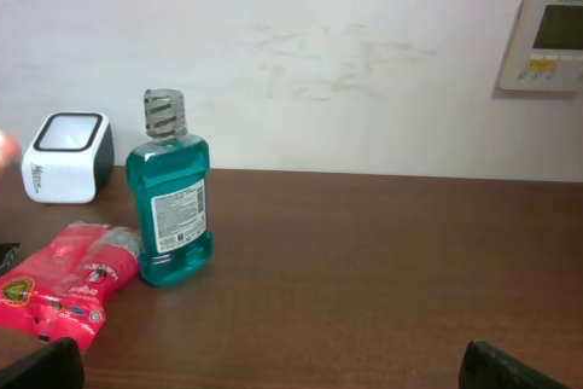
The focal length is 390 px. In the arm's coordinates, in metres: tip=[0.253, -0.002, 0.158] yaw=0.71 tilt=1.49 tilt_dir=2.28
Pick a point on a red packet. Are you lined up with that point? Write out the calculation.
Red packet: pixel (44, 301)
Spot straight below the gripper: below the image
Offset right in the image ≈ -0.176 m
Offset up in the image ≈ 0.167 m
Image right, in the arm's axes = (cos(yaw), sin(yaw)) = (cos(0.71), sin(0.71)) = (0.758, 0.652)
Image up, in the arm's axes = (-sin(yaw), cos(yaw)) = (-0.652, 0.758)
Move = offset right * image right + offset up * image up = -0.176 * (0.758, 0.652) + 0.167 * (-0.652, 0.758) = (-0.242, 0.012) m
Goal = tip + move = (0.253, -0.002) + (-0.242, 0.012) = (0.011, 0.010) m
Length of the move = sqrt((-0.242)^2 + 0.012^2) = 0.242 m
Lined up (within 0.02 m)? 0.242 >= 0.02, so no
